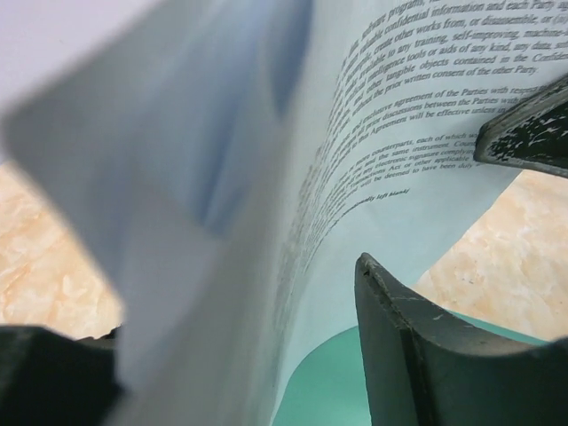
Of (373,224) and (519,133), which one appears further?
(373,224)

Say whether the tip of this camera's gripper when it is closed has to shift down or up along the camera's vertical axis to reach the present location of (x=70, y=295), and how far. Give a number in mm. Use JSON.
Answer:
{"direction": "down", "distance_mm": 50}

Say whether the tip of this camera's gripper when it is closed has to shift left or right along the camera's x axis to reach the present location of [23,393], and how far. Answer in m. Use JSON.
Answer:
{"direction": "left", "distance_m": 0.029}

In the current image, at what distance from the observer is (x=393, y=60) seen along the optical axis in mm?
112

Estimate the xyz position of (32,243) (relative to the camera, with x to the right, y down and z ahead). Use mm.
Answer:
(-230, 28, 359)

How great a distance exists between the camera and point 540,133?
5.49 inches

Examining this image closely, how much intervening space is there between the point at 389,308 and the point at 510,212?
0.38 meters

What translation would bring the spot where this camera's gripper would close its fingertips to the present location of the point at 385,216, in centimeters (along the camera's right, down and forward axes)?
(4.0, -1.7, 2.8)

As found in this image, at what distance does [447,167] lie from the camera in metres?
0.16

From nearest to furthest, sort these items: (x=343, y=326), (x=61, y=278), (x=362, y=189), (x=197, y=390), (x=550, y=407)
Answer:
1. (x=550, y=407)
2. (x=197, y=390)
3. (x=362, y=189)
4. (x=343, y=326)
5. (x=61, y=278)

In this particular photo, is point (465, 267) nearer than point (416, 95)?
No

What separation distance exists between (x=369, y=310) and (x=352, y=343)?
220 mm

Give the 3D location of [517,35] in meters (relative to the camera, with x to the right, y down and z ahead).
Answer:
(0.074, -0.056, 0.116)

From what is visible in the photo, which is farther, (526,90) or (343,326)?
(343,326)

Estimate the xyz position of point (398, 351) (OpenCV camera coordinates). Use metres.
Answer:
(0.022, 0.027, 0.073)

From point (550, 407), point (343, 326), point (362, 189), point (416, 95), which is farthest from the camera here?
point (343, 326)

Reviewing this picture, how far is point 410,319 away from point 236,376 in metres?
0.05

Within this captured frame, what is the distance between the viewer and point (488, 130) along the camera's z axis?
0.14 m

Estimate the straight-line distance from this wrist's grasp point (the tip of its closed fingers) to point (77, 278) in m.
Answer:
0.27

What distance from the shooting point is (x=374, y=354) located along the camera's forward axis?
0.10 m

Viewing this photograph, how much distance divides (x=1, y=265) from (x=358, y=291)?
0.35m

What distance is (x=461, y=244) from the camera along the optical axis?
14.53 inches

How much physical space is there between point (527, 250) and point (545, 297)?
0.166 feet

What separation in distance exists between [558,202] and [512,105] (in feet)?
1.14

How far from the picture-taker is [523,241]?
0.37 meters

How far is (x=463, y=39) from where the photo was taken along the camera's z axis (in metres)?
0.11

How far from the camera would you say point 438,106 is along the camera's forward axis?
0.13m
